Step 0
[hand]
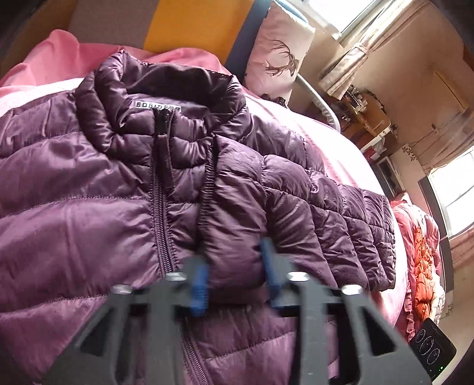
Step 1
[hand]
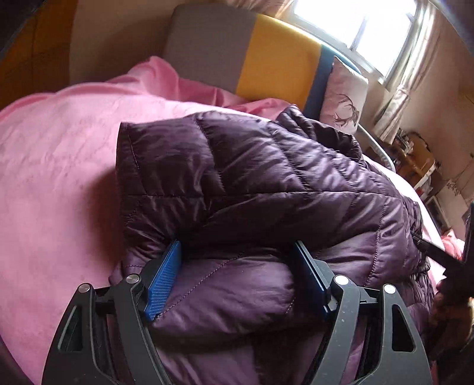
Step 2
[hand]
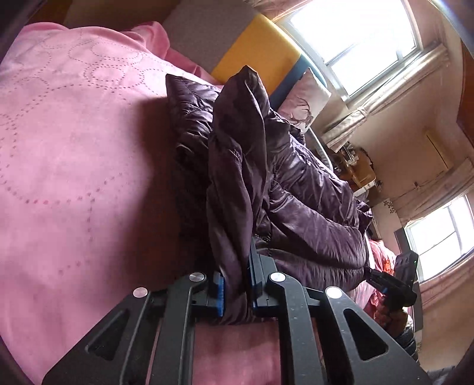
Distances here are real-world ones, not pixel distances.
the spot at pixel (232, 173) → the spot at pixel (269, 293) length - 0.068 m
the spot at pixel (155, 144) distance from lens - 0.171 m
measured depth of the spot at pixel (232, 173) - 0.106 m
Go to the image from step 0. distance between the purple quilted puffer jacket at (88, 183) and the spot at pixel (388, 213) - 0.347 m
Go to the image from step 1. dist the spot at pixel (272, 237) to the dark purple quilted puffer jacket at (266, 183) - 0.033 m
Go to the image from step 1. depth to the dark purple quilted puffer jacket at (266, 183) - 0.104 m
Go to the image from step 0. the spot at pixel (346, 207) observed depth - 0.167 m
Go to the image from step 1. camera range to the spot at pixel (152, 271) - 0.078 m
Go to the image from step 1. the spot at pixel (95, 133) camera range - 0.159 m
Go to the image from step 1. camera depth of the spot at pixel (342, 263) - 0.102 m
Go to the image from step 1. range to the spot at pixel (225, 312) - 0.077 m
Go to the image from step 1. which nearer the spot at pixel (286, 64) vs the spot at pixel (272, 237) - The spot at pixel (272, 237)
